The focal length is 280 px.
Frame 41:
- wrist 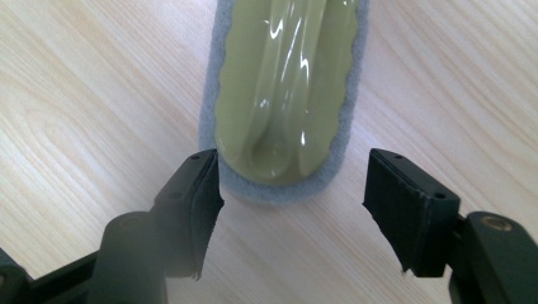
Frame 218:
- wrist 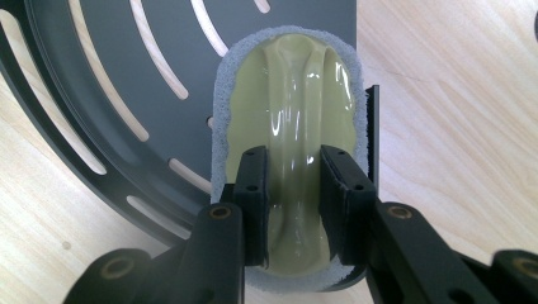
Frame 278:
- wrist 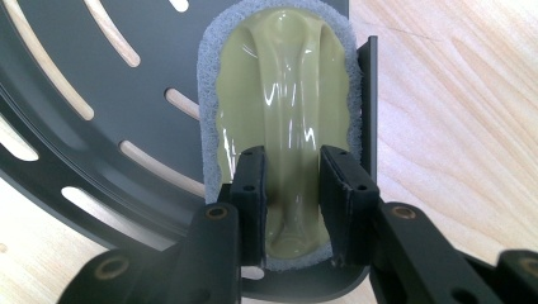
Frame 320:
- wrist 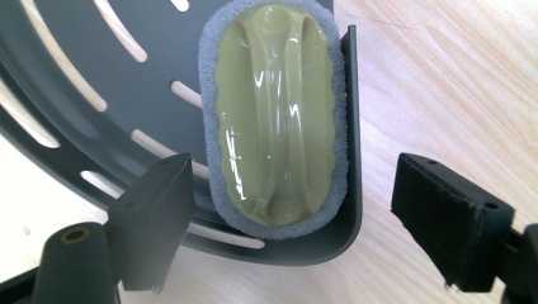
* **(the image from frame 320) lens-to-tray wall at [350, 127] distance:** 0.145 meters
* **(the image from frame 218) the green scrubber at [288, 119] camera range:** 0.096 meters
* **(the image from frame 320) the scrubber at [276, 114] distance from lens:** 0.135 meters
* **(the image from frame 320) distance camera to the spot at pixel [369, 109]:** 0.177 meters
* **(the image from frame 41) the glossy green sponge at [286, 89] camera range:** 0.125 meters
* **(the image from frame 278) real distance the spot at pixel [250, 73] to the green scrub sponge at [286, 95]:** 0.017 meters
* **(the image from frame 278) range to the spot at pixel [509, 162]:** 0.165 meters
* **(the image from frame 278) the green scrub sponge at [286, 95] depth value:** 0.093 meters
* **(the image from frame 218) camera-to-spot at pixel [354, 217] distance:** 0.077 meters
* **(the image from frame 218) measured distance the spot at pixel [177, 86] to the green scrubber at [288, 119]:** 0.121 meters
